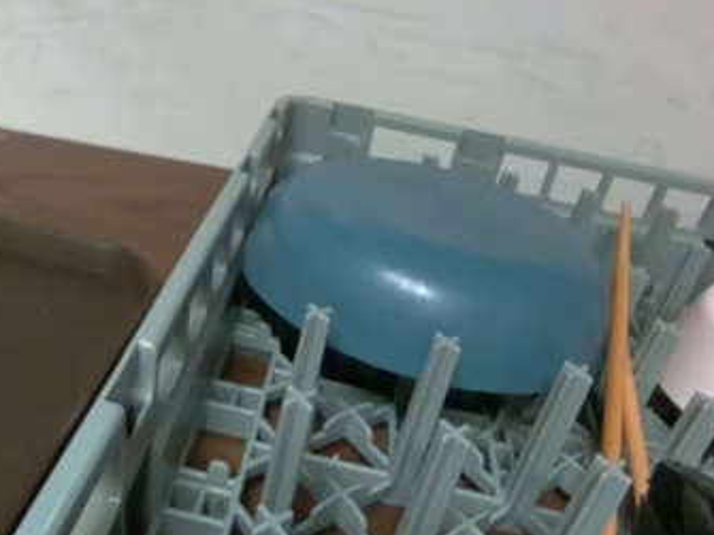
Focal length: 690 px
Between pixel 188,386 and pixel 386,214, how much farther out is the latter, in cm? Digits only.
5.4
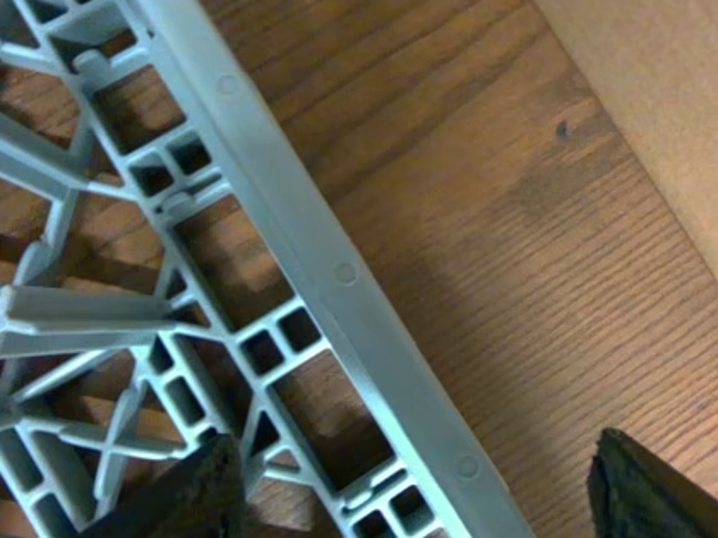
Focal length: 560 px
Between pixel 345,295 and pixel 115,132, how much farther out is the latter, in cm? Digits only.
9.7
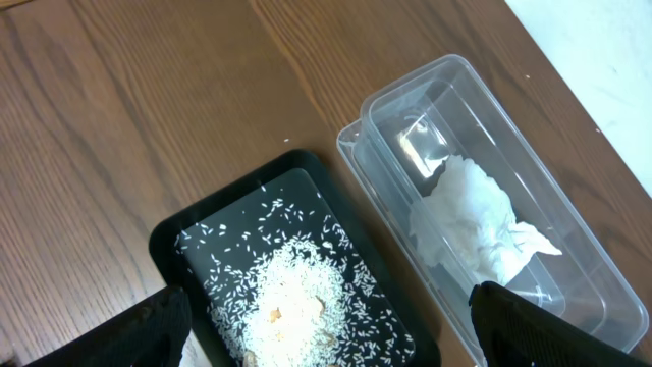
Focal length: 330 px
Between pixel 308,328 and pixel 522,118, how much farther out is the latter, in cm? Digits only.
11.4
